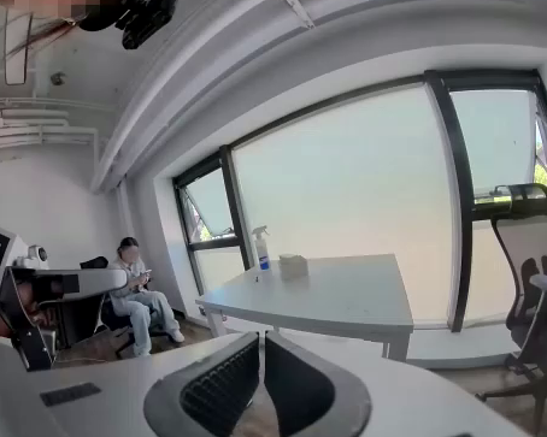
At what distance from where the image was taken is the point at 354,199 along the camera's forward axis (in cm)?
119.9

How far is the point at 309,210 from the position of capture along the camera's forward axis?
137.3 cm

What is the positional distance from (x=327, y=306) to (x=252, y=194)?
4.166 feet

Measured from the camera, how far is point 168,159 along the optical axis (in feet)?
5.475

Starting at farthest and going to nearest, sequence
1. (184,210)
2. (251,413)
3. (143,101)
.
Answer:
1. (184,210)
2. (143,101)
3. (251,413)

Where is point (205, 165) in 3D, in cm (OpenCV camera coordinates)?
(-68.5, -55.5, 179.0)

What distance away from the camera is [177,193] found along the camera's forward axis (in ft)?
6.812

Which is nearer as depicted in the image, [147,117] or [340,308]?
[340,308]

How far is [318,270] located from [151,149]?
1.981 metres

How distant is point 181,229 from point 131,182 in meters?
1.142

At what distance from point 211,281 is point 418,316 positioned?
210.8 cm

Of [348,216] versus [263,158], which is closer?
[348,216]

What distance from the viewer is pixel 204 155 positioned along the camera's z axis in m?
1.712

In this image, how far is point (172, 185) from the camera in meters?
2.053

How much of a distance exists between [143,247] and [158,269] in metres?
0.462

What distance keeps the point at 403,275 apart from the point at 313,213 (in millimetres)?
770

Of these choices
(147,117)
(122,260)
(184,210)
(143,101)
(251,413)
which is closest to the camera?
(251,413)

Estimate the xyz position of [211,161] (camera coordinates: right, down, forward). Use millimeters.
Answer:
(-603, -571, 1739)

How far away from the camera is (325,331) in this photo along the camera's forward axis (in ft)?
1.363

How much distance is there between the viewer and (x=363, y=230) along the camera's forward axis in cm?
119.1

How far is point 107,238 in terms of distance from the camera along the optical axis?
1.999 m

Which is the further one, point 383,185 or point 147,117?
point 147,117

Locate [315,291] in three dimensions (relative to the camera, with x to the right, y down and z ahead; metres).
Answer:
(0.151, 0.258, 0.606)
